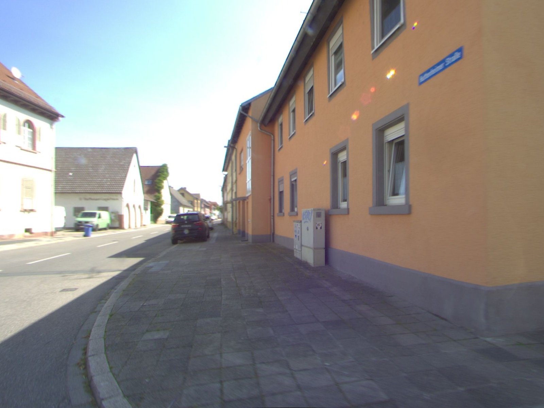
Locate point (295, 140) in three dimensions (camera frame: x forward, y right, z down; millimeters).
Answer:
(12177, 863, -2229)

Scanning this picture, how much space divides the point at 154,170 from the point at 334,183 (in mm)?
63747

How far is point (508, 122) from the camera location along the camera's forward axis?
3736 millimetres

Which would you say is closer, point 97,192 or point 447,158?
point 447,158

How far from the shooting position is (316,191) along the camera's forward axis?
9.75 m

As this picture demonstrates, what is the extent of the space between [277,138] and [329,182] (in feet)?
24.3

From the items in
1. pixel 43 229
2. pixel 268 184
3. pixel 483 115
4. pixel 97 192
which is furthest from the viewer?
pixel 97 192

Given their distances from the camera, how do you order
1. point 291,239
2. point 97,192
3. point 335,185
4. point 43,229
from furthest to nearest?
point 97,192, point 43,229, point 291,239, point 335,185

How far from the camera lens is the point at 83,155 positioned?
141ft

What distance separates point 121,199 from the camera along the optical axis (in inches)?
1521

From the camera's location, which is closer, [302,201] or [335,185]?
[335,185]

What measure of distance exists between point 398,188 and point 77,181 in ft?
135

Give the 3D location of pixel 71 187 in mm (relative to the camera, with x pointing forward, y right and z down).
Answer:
(38383, -22189, -1792)

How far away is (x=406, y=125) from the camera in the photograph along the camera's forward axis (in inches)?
206

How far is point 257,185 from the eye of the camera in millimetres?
16408

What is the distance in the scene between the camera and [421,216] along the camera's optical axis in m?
4.72

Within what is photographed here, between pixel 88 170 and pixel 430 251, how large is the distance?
43523mm

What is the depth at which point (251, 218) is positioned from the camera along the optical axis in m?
16.4

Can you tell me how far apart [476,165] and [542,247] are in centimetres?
122

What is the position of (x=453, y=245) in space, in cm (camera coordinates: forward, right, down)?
(413, 231, 51)

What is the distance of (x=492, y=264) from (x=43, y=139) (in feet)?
89.4

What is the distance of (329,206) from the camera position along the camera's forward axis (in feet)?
28.3
